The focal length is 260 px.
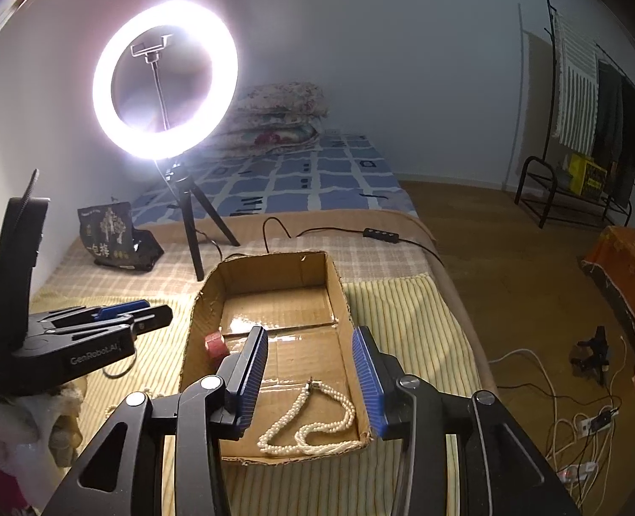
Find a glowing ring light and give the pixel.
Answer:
(165, 79)

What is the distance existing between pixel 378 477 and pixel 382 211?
528 millimetres

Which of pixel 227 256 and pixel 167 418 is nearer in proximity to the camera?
pixel 167 418

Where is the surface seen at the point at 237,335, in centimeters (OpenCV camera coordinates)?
(-10.4, 10.1, 31.9)

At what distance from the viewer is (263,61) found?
119.9 centimetres

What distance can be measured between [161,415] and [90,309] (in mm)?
177

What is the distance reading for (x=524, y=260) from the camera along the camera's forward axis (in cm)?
94.6

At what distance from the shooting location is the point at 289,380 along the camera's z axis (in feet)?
0.88

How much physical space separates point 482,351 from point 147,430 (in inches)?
15.01

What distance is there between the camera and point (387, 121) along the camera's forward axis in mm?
1419

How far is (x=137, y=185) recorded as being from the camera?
0.88m

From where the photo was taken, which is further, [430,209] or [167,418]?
[430,209]

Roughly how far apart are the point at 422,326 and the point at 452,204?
1317 millimetres

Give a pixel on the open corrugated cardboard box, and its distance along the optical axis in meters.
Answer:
(272, 310), 0.351 meters

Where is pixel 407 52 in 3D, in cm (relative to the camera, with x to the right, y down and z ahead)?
(54.2, -122.5, 111.9)

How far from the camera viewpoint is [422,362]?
276 mm

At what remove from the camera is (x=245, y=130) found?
1020 mm

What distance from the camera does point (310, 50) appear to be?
115.8 centimetres

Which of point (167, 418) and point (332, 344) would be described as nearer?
point (167, 418)
